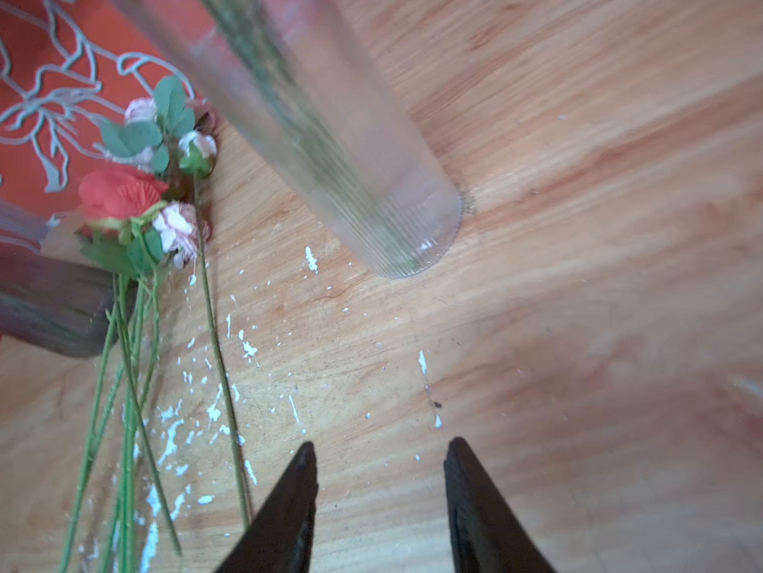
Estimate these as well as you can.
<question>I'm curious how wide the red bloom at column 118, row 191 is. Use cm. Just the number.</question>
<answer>5</answer>
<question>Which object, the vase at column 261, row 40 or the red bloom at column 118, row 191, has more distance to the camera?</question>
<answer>red bloom</answer>
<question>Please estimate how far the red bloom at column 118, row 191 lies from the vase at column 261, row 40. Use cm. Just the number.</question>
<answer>32</answer>
